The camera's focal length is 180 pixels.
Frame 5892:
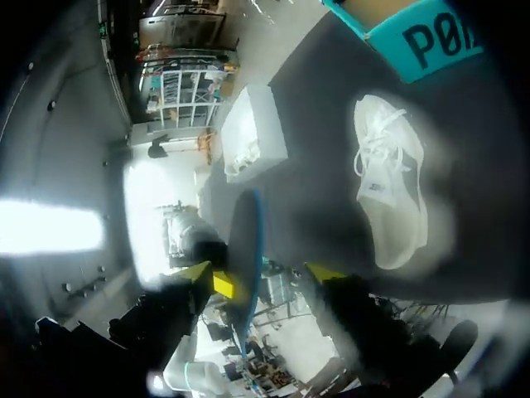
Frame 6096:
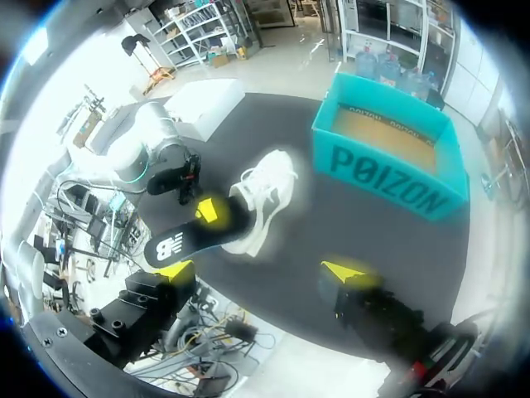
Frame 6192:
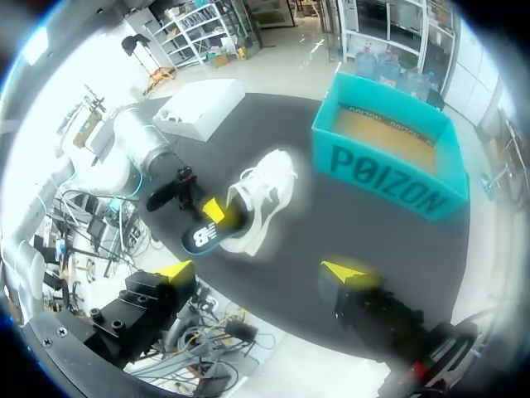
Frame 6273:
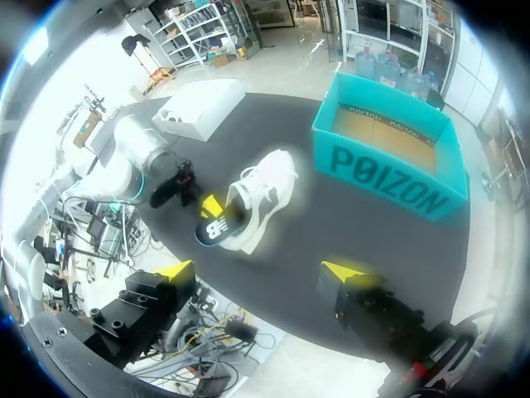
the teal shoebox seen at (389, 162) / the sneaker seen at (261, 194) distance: 0.28 m
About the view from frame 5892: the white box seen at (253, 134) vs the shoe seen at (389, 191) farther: The white box
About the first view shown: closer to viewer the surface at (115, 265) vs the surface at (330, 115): The surface at (330, 115)
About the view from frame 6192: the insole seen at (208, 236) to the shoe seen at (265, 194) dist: 0.15 m
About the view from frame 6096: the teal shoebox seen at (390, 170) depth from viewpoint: 0.28 m
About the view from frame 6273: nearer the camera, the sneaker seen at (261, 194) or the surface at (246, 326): The sneaker seen at (261, 194)
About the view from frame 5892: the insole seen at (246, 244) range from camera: 0.17 m
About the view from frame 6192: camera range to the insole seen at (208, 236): 0.31 m
